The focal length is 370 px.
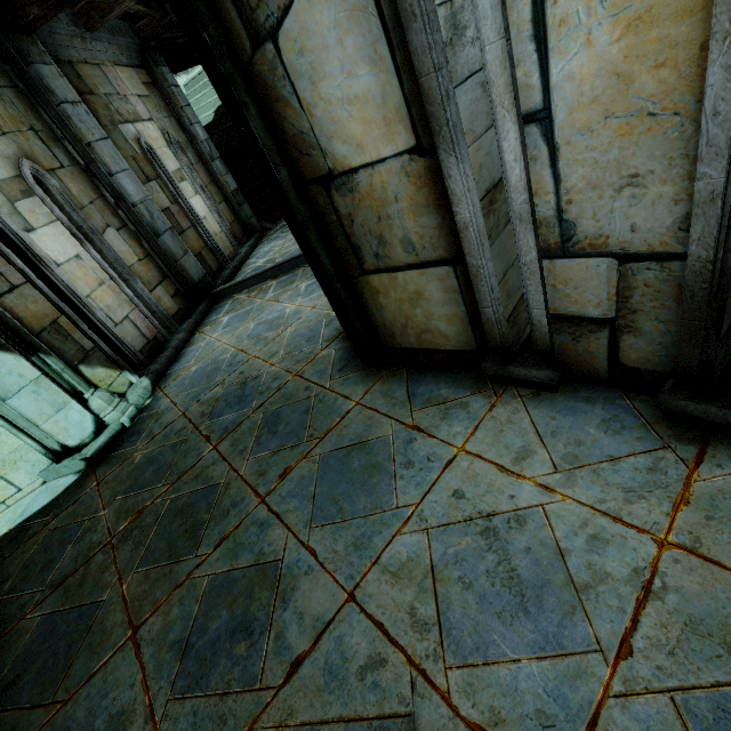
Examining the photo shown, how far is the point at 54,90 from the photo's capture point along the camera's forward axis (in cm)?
469

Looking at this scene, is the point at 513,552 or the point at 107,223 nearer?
the point at 513,552

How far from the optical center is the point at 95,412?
154 inches

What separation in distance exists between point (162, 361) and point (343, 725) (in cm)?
460

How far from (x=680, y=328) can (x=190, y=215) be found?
25.2 ft

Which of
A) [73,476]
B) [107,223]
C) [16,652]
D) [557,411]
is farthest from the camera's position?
[107,223]

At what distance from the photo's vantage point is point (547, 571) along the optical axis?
1480 millimetres

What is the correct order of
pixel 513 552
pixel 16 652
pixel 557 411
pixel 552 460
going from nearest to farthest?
pixel 513 552, pixel 552 460, pixel 557 411, pixel 16 652

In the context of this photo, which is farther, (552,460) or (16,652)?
(16,652)

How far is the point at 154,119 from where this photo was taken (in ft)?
22.9

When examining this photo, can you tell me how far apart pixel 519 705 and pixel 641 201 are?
1821 millimetres

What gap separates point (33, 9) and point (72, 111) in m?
0.98

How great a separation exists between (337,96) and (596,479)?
2161 millimetres

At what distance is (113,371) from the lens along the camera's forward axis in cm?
444

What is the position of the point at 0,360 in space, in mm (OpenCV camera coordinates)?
(-3253, -46, 3258)

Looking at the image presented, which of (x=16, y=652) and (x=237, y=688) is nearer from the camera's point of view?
(x=237, y=688)

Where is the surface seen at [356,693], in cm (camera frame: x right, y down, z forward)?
(-3, 128, 143)

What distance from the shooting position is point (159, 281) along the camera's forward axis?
18.6ft

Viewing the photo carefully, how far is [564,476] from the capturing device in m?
1.74

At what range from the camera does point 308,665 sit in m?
1.57

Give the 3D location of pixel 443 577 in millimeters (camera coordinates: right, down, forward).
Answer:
(347, 939, 1619)

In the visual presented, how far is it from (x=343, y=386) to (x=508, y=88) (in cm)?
217

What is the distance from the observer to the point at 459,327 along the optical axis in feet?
7.70
